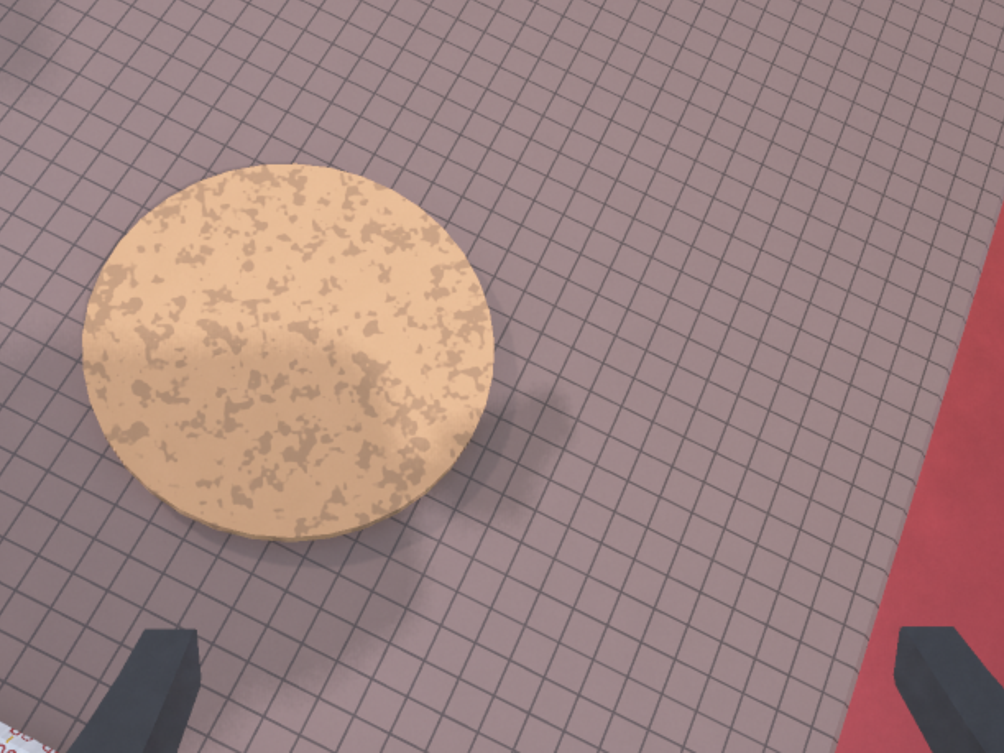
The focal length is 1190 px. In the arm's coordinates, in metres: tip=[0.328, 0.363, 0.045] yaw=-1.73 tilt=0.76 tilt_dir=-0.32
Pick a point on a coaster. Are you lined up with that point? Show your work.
Coaster: at (288, 352)
Spot straight below the gripper: (452, 728)
Gap right in the picture ≈ -0.040 m
Gap up in the picture ≈ 0.084 m
Picture right, in the arm's axes = (cos(yaw), sin(yaw)) = (cos(-1.73), sin(-1.73)) = (-0.159, -0.987)
Picture up, in the arm's axes = (-sin(yaw), cos(yaw)) = (0.987, -0.159)
Move = gap right × picture right + gap up × picture up = -0.040 × (-0.159, -0.987) + 0.084 × (0.987, -0.159) = (0.089, 0.026) m
Target = tip + move = (0.328, 0.363) + (0.089, 0.026) = (0.417, 0.389) m
Length of the move = √(0.089² + 0.026²) = 0.093 m
Lined up (within 0.02 m)? 0.093 ≥ 0.02, so no
